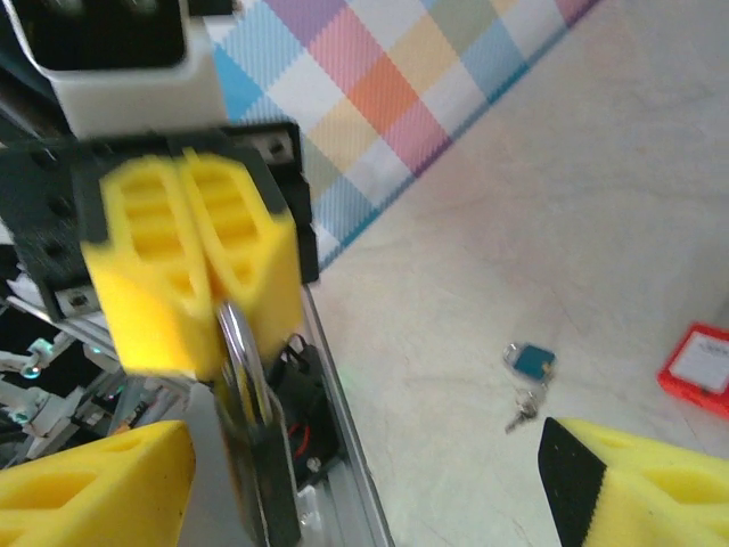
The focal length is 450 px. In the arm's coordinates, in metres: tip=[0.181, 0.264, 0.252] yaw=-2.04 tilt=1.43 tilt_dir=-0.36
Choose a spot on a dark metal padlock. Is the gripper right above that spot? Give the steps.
Dark metal padlock: pixel (264, 479)
Where the gripper would land: below the image
Offset right in the image ≈ -0.015 m
Offset up in the image ≈ -0.008 m (measured in the arm's xy plane; from this camera angle, the point appears above the landing spot)
Image right, in the arm's axes = (cos(yaw), sin(yaw)) = (cos(-2.04), sin(-2.04)) = (-0.452, -0.892)
Image up, in the arm's axes = (-sin(yaw), cos(yaw)) = (0.892, -0.452)
Move = offset right × image right + offset up × image up = -0.015 × (-0.452, -0.892) + (-0.008) × (0.892, -0.452) = (0.000, 0.017) m
New position = tip + move = (0.181, 0.264) + (0.000, 0.017) = (0.181, 0.281) m
Length of the move = √(0.000² + 0.017²) = 0.017 m
Lined up (within 0.02 m)? 0.017 < 0.02, so yes
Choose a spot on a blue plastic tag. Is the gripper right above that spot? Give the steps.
Blue plastic tag: pixel (526, 370)
Where the gripper would land: below the image
Offset right in the image ≈ -0.015 m
Offset up in the image ≈ 0.185 m
Image right, in the arm's axes = (cos(yaw), sin(yaw)) = (cos(-2.04), sin(-2.04)) = (-0.452, -0.892)
Image up, in the arm's axes = (-sin(yaw), cos(yaw)) = (0.892, -0.452)
Move = offset right × image right + offset up × image up = -0.015 × (-0.452, -0.892) + 0.185 × (0.892, -0.452) = (0.172, -0.070) m
New position = tip + move = (0.181, 0.264) + (0.172, -0.070) = (0.353, 0.194) m
Length of the move = √(0.172² + (-0.070)²) = 0.186 m
Lined up (within 0.02 m)? 0.186 ≥ 0.02, so no
